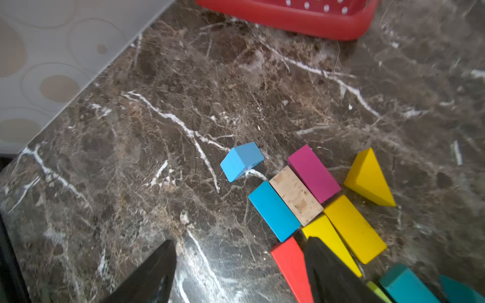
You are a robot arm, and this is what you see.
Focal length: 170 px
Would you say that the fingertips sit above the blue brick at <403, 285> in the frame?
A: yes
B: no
A
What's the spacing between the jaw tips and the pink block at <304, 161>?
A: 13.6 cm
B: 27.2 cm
A
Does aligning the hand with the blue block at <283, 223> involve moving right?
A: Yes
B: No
A
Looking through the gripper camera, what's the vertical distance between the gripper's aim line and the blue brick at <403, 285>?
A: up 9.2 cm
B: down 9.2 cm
B
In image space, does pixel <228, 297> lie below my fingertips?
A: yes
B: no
A
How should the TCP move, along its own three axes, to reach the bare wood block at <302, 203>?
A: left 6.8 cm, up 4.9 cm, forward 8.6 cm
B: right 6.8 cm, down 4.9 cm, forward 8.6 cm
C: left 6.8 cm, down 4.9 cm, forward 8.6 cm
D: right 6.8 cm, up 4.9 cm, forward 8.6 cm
B
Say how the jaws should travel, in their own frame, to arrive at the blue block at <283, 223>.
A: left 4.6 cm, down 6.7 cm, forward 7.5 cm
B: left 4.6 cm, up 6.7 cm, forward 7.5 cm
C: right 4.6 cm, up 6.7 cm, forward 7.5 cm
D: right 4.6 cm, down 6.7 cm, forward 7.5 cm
D
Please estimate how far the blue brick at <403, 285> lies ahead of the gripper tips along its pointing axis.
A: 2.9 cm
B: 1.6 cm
A
